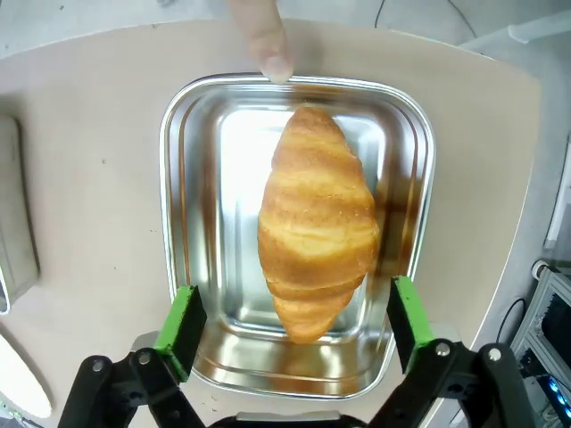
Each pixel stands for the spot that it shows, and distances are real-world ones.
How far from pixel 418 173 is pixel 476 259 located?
10.8 cm

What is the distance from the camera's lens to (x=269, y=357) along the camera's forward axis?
0.696ft

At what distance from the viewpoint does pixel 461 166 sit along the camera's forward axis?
0.600 ft

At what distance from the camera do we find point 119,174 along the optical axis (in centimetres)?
20.5

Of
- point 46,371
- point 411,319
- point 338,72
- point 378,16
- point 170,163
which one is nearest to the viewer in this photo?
point 411,319

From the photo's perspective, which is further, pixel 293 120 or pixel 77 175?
pixel 77 175

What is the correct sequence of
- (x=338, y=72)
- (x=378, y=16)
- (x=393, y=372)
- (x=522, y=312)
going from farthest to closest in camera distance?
1. (x=522, y=312)
2. (x=378, y=16)
3. (x=393, y=372)
4. (x=338, y=72)

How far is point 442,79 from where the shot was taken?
16.7cm

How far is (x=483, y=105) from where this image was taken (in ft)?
0.553

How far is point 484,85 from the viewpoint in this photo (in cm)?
16.4

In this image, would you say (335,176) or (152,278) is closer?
(335,176)

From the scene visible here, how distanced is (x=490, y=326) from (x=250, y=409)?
1367mm

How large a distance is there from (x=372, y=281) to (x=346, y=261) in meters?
0.059

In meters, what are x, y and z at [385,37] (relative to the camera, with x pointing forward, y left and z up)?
(0.162, -0.059, 0.108)

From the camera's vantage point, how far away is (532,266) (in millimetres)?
1086

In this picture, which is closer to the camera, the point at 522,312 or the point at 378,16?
the point at 378,16

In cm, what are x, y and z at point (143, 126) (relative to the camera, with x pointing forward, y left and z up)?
(19.2, 9.4, 6.2)

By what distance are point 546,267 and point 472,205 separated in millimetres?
1270

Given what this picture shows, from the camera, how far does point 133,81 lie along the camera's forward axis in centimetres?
18.2

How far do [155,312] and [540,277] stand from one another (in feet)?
4.666

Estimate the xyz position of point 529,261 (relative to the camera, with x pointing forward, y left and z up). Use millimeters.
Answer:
(1080, -1028, -174)

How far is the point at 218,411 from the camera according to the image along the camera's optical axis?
0.914ft

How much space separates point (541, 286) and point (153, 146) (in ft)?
4.702
